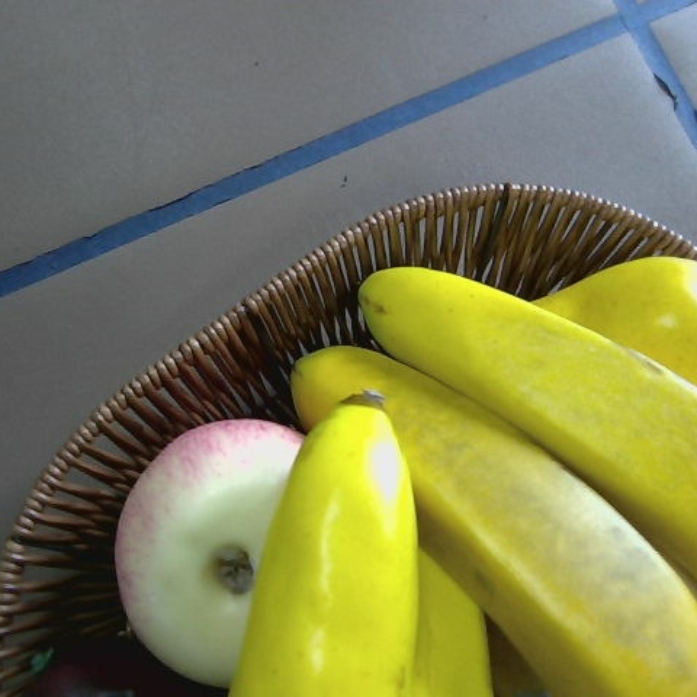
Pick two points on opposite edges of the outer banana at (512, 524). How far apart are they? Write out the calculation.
True size ≈ 4.3 cm
Opposite edges: (454, 578), (570, 472)
Apparent size = √((570 - 454)² + (578 - 472)²) = 157 px
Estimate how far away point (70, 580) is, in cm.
23.5
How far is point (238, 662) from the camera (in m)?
0.149
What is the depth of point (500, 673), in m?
0.177
